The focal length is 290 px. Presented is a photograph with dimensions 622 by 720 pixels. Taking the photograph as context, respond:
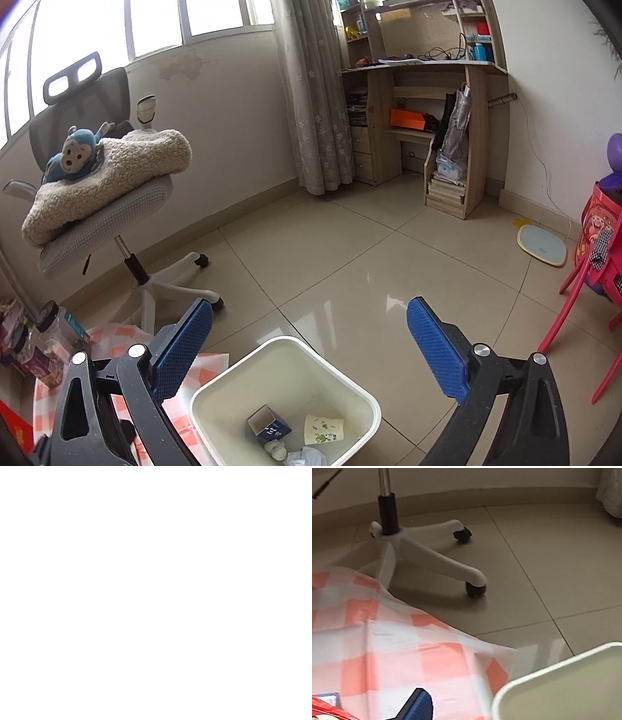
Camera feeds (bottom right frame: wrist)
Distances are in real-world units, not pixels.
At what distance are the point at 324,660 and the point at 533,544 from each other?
86.9cm

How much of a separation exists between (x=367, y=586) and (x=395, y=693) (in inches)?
9.42

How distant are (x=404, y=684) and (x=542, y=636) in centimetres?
47.7

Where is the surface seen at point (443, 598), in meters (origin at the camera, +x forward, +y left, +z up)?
(0.833, 0.067, -0.011)

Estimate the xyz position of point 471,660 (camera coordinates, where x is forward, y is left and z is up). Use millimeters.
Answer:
(352, -4, -81)

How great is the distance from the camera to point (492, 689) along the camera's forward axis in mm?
377

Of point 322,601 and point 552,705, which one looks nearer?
point 552,705

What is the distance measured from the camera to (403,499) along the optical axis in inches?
48.40

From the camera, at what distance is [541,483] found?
1.301m

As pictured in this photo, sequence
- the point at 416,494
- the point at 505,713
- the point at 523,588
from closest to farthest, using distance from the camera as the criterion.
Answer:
the point at 505,713 → the point at 523,588 → the point at 416,494

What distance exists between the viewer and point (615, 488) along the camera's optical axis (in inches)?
43.67

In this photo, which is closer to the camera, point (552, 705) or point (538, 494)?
point (552, 705)

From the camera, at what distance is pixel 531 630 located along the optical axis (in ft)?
2.406

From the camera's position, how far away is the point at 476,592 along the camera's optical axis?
0.813 m

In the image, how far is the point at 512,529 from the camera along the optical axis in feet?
3.739

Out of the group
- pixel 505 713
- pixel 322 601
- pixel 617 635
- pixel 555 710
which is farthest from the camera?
pixel 617 635

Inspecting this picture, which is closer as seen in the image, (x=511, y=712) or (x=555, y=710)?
(x=511, y=712)

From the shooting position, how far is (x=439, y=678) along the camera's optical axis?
0.329 meters

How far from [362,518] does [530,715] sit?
115.7 centimetres

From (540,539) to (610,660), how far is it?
798 millimetres

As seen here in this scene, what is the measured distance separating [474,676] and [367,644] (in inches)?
5.86

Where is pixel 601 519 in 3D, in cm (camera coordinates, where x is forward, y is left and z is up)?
(124.4, -62.4, 36.9)

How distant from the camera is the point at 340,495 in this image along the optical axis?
1.157 metres
